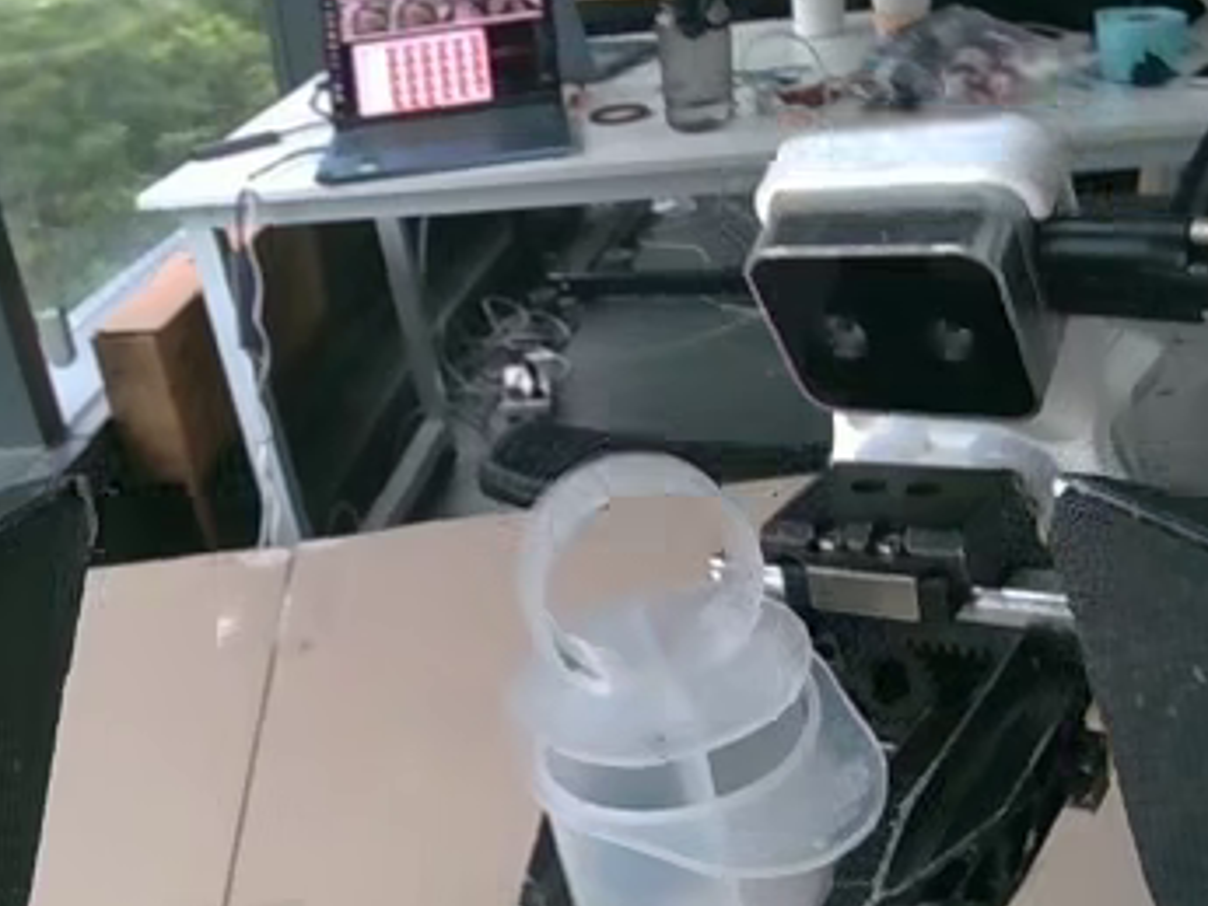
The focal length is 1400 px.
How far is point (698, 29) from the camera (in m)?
1.515
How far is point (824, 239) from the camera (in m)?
0.221
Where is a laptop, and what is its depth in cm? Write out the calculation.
Location: (446, 82)
Endpoints: (328, 77), (557, 47)
Size in the image = √((557 − 328)² + (77 − 47)²) = 231 px
True size ≈ 26.5 cm
Depth = focal length × true size / size in the image = 1400 × 26.5 / 231 = 160.6 cm
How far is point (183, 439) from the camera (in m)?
1.283
